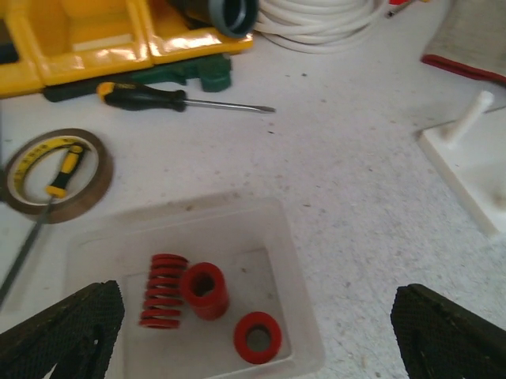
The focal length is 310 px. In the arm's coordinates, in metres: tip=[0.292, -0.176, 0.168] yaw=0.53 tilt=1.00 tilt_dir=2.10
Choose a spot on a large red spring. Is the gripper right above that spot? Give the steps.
Large red spring: pixel (162, 296)
Spot straight below the gripper: (262, 349)
Gap right in the picture: about -0.074 m
Gap up in the picture: about 0.033 m
Picture right, in the arm's axes = (cos(yaw), sin(yaw)) = (cos(0.53), sin(0.53)) = (0.863, 0.506)
Picture up, in the arm's axes = (-sin(yaw), cos(yaw)) = (-0.506, 0.863)
Move = gap right * picture right + gap up * picture up = -0.074 * (0.863, 0.506) + 0.033 * (-0.506, 0.863) = (-0.081, -0.009) m
Target = tip + move = (0.292, -0.176) + (-0.081, -0.009) = (0.211, -0.185) m
Length of the move = sqrt((-0.081)^2 + (-0.009)^2) = 0.081 m
Lined up (within 0.02 m)? 0.081 >= 0.02, so no
